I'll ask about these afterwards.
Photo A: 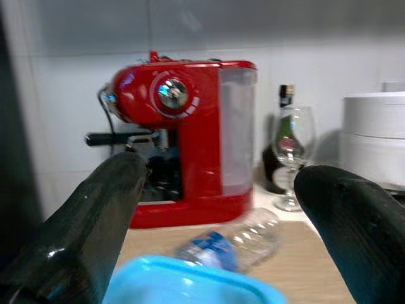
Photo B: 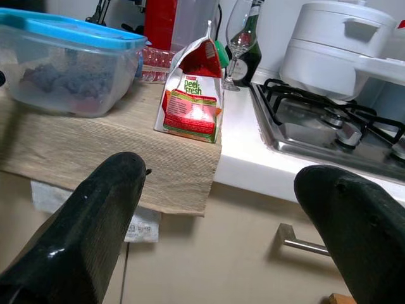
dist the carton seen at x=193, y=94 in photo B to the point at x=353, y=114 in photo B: 11.6in
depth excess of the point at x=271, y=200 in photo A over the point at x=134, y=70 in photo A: 5.3in
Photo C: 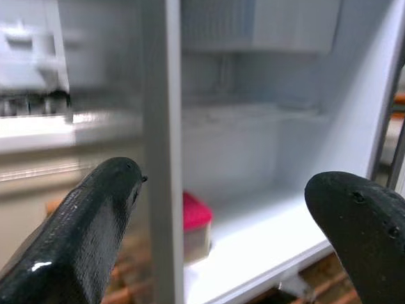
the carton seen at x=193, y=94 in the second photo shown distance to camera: 10.3in
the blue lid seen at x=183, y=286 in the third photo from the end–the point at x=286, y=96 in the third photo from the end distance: 17.4in
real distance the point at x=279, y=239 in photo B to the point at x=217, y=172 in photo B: 5.1in
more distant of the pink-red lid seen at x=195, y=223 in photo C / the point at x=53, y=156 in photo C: the point at x=53, y=156 in photo C
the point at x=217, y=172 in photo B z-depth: 10.6in
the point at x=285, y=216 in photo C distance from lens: 19.7in
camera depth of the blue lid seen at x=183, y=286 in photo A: 7.4in
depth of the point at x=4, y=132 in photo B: 10.4in
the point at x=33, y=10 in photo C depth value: 35.9in
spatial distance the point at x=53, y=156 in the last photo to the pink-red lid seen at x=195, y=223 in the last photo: 15.4in
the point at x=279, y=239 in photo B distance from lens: 12.5in
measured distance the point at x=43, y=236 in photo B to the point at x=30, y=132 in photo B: 10.0in
